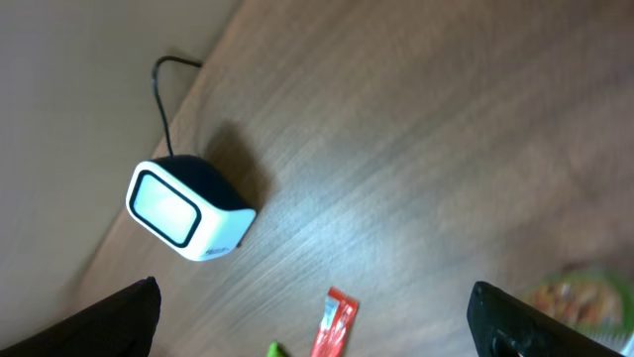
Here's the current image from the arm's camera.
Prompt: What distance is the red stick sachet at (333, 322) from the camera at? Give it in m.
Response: 0.348 m.

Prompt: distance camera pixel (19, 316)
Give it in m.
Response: 0.673 m.

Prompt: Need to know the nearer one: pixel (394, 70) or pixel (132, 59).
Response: Pixel (394, 70).

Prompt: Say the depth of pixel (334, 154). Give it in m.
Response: 0.315 m.

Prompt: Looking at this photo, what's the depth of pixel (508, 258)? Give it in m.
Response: 0.247 m.

